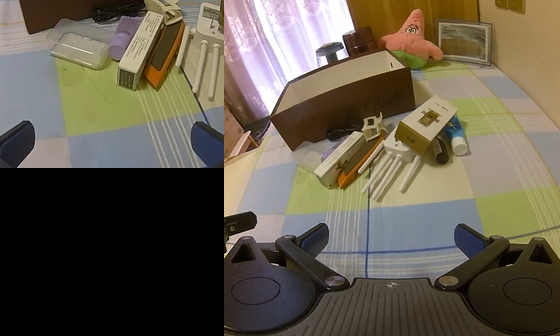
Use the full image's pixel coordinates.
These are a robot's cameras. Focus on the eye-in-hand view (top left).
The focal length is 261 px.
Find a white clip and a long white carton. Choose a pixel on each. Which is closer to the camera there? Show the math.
White clip: pixel (160, 4), depth ≈ 41.1 cm
Long white carton: pixel (140, 52), depth ≈ 34.2 cm
Compare the depths: 34.2 < 41.1
Answer: long white carton
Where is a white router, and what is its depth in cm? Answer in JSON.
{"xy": [212, 34], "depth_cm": 37.4}
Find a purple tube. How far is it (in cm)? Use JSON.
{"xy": [126, 34], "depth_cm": 38.1}
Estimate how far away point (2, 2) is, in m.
0.47
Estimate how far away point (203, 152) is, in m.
0.12
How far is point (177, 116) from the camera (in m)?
0.32
